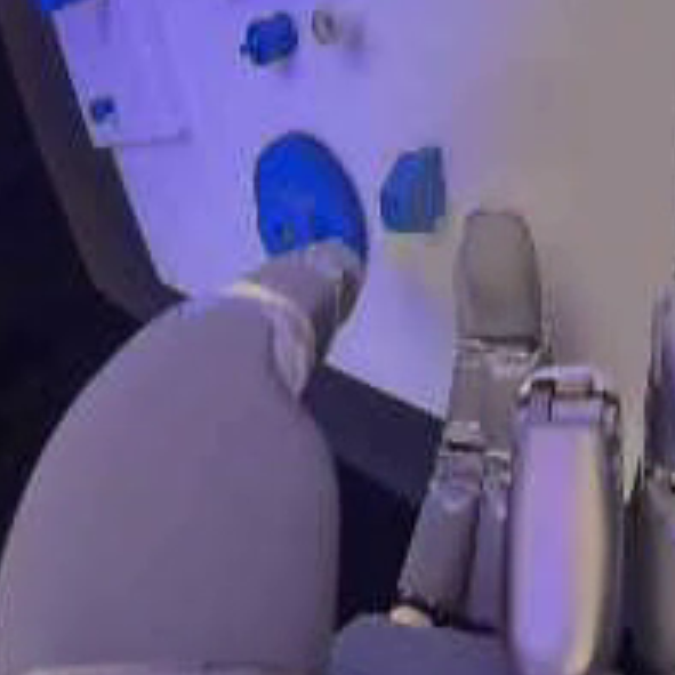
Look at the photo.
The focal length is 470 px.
Guess how far the point at 22,436 is from the lens. (in centimetres) A rough figure will do. Answer: 101
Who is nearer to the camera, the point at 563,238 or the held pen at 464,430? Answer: held pen not found
